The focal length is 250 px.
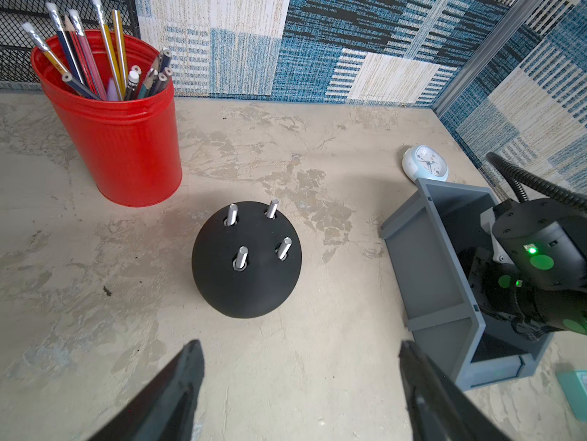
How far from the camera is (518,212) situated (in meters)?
0.239

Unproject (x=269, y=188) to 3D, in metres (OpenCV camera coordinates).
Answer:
(-0.039, -0.051, 0.409)

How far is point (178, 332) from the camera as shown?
278 mm

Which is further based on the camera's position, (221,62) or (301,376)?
(221,62)

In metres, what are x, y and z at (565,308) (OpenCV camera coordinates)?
(0.254, 0.076, 0.221)

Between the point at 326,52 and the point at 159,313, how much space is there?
0.532 metres

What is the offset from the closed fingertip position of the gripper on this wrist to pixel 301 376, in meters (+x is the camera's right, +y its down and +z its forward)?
(0.005, 0.121, 0.194)

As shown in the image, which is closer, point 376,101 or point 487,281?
point 487,281

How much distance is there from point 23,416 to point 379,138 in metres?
0.649

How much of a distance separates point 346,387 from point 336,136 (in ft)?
1.409

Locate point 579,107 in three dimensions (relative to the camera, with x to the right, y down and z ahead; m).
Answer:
(0.608, -0.223, 0.490)

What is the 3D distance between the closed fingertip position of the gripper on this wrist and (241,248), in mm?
122

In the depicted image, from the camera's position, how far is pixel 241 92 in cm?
51.8

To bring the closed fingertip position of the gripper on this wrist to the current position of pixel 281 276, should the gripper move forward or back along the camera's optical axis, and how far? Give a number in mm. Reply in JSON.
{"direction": "forward", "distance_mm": 141}

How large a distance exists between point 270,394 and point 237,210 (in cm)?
19.3

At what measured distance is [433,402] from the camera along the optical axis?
0.246 feet

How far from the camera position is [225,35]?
42.5cm

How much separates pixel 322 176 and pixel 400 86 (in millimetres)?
408

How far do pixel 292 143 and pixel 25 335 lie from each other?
420 millimetres

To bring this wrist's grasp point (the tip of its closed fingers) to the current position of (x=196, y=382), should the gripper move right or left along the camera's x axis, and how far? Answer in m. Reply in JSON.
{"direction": "left", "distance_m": 0.034}

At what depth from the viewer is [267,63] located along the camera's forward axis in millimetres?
490

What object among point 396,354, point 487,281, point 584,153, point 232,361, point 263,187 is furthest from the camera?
point 584,153

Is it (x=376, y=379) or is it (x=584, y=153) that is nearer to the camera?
(x=376, y=379)

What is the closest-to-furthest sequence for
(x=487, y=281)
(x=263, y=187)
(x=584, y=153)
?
(x=487, y=281) → (x=263, y=187) → (x=584, y=153)

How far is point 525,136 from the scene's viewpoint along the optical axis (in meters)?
0.582

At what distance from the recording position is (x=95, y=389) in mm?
239

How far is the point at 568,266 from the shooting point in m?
0.198
